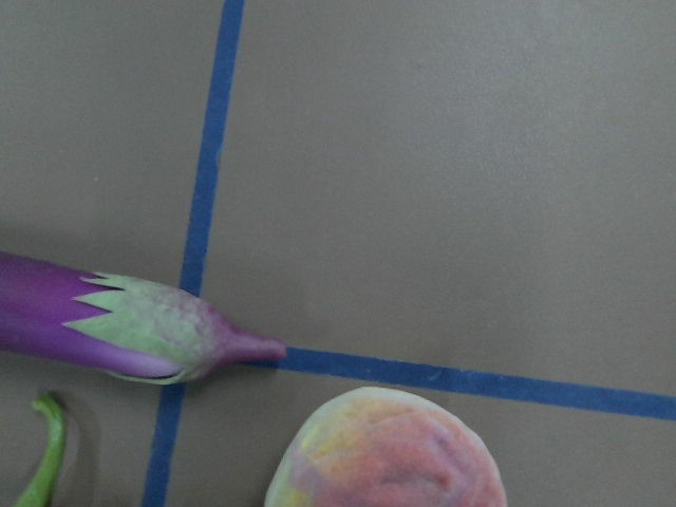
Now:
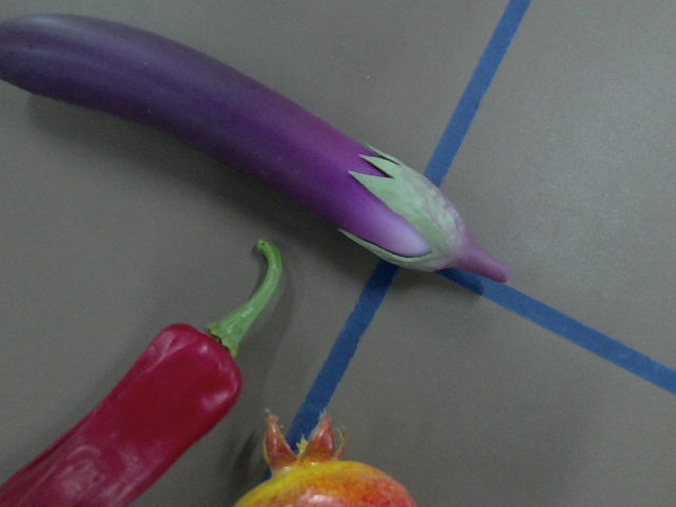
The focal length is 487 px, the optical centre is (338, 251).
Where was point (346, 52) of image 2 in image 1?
[65, 159]
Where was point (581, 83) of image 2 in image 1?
[316, 104]
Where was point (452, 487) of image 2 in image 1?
out of view
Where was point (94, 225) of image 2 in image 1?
out of view
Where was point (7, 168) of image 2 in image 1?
out of view
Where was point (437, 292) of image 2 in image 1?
[233, 381]
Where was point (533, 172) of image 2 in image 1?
[293, 219]
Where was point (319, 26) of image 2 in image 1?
[29, 141]
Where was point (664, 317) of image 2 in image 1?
[464, 323]
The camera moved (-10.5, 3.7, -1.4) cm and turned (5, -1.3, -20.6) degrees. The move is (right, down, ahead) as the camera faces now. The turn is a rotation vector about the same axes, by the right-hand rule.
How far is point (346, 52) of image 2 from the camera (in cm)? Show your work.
Match in image 1: (65, 159)
Lens distortion: small
Corrected for the turn = (65, 159) rotated by (-5, 1.3, 20.6) degrees = (125, 117)
Parallax in x = 125 - 346 = -221 px
Pixels from centre = 125 - 338 = -213 px
Depth = (focal length * move right - pixels from centre * move ahead) / parallax = (487 * (-10.5) - (-213) * (-1.4)) / (-221) = (-5113.5 - 298.2) / (-221) = -5411.7 / (-221) = 24.5 cm
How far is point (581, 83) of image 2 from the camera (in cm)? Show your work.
Match in image 1: (316, 104)
Lens distortion: small
Corrected for the turn = (316, 104) rotated by (-5, 1.3, 20.6) degrees = (372, 152)
Parallax in x = 372 - 581 = -209 px
Pixels from centre = 372 - 338 = 34 px
Depth = (focal length * move right - pixels from centre * move ahead) / parallax = (487 * (-10.5) - 34 * (-1.4)) / (-209) = (-5113.5 - (-47.6)) / (-209) = -5065.9 / (-209) = 24.2 cm
